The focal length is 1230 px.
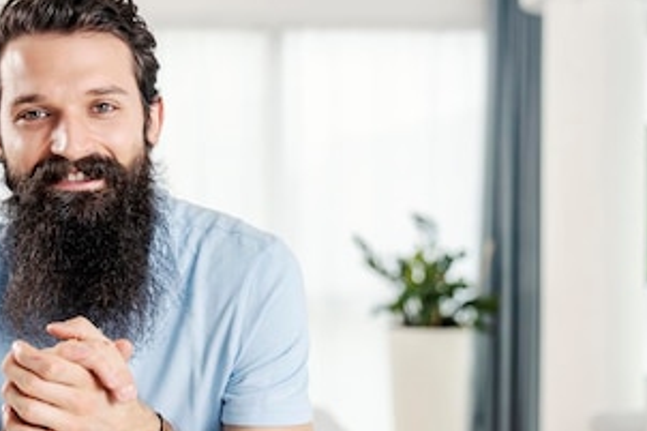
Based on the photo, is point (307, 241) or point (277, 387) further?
point (307, 241)

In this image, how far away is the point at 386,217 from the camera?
6.28m

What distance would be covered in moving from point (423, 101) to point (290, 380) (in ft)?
15.9

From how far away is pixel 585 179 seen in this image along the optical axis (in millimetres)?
4803

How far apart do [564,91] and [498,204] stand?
1.50 metres

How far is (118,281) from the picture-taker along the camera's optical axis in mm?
1561

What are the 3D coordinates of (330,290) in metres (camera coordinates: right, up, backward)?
(0.04, -0.38, -6.27)

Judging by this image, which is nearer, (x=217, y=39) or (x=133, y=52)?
(x=133, y=52)

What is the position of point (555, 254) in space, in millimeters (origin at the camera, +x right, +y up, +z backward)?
(901, -151, -4895)

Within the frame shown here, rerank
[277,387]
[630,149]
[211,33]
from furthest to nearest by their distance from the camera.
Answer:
[211,33]
[630,149]
[277,387]

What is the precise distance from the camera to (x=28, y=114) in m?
1.52

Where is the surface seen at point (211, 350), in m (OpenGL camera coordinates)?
(-0.14, -0.17, -1.56)

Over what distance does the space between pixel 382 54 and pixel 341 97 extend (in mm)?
300

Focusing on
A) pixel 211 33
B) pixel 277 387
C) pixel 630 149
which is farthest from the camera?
pixel 211 33

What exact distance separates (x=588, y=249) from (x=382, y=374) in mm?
1796

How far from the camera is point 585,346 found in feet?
15.9

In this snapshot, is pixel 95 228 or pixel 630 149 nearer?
pixel 95 228

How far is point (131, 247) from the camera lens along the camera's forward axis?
157 cm

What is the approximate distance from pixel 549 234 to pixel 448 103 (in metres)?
1.58

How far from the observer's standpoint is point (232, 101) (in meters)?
6.13

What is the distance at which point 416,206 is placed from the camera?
20.7ft

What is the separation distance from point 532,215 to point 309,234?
1.11 meters

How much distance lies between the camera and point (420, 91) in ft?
20.7
